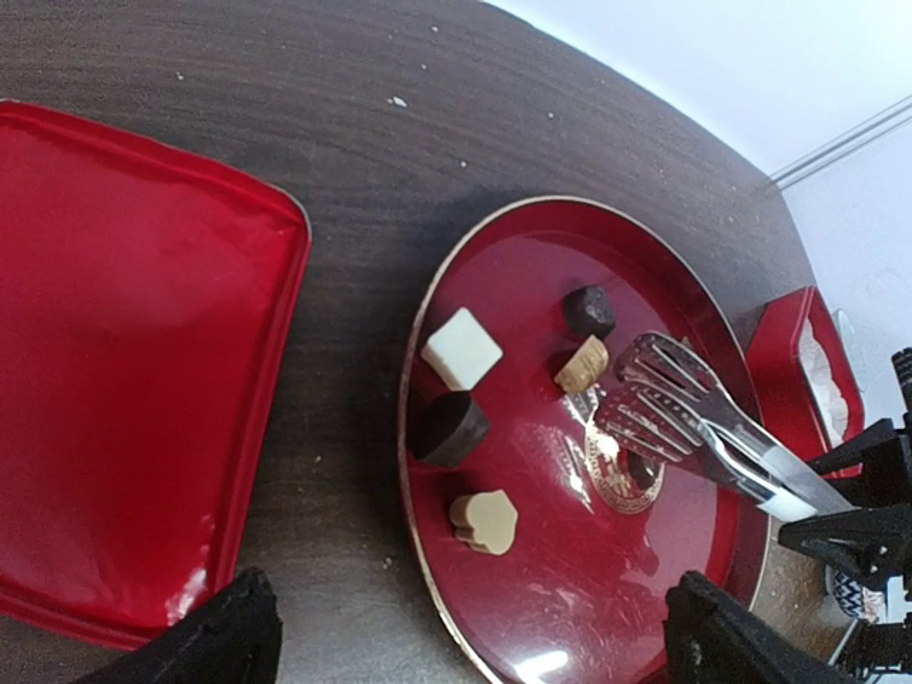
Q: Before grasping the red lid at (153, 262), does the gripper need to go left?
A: Yes
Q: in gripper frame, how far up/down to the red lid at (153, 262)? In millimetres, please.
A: Up: 55 mm
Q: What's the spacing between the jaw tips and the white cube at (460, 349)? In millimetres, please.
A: 121 mm
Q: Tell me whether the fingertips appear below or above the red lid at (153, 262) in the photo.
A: Below
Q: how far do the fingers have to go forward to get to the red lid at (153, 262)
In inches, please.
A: 3.7 in
